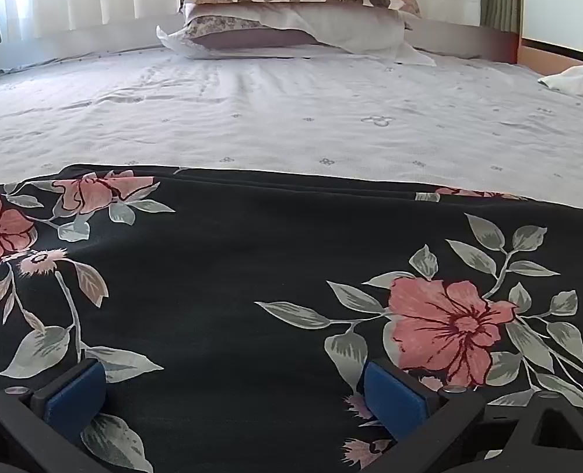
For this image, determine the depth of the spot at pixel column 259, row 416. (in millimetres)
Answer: 132 mm
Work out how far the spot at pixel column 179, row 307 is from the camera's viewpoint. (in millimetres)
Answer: 178 mm
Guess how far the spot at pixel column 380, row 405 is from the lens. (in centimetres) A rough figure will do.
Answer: 12 cm
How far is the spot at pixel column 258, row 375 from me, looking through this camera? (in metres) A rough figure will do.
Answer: 0.15 m
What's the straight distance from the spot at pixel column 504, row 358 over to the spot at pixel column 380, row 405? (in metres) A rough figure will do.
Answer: 0.07 m
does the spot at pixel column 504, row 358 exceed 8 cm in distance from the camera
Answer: Yep
